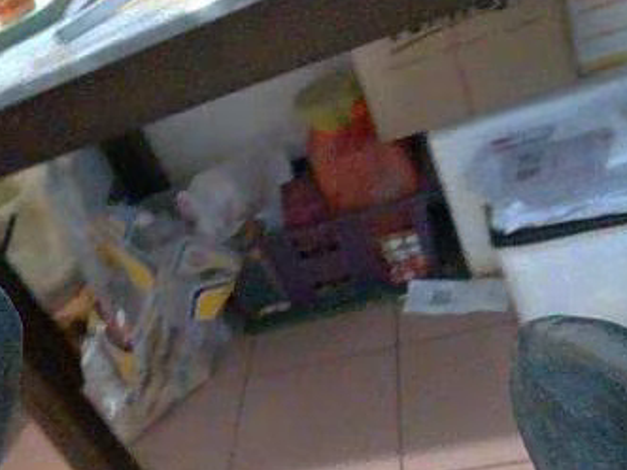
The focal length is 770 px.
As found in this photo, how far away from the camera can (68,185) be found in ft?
4.154

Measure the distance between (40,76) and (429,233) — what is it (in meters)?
0.733

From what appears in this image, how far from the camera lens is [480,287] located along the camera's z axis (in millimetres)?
1249

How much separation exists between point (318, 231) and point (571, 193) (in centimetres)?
43.5

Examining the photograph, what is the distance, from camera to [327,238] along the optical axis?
4.222 feet

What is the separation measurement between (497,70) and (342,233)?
0.345 m

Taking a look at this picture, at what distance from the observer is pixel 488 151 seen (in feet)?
3.683

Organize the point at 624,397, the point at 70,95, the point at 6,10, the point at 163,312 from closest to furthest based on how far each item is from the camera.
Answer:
the point at 624,397 → the point at 70,95 → the point at 6,10 → the point at 163,312

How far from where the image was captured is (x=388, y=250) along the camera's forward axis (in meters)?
1.288

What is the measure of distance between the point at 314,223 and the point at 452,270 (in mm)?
241

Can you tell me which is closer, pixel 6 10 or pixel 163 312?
pixel 6 10

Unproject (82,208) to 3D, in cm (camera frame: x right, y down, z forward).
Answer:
(-39.6, -4.6, 128.6)

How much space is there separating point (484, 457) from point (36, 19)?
0.778 m

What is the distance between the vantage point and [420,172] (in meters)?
1.258

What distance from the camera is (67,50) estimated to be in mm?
731

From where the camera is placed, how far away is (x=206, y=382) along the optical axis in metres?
1.325

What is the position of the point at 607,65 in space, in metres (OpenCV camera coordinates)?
(0.402, -0.234, 1.129)

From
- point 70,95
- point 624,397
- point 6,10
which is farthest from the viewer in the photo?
point 6,10

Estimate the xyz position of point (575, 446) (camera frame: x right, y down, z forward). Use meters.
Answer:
(0.030, 0.024, 0.090)

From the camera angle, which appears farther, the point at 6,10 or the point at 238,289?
the point at 238,289

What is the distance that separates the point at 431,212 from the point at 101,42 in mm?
717

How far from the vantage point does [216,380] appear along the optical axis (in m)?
1.321

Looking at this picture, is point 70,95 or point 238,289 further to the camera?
point 238,289
